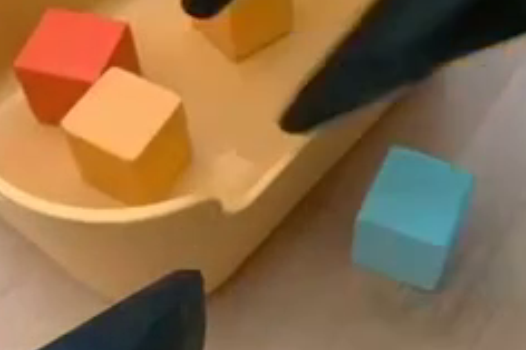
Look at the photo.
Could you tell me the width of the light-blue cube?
Around 30 millimeters.
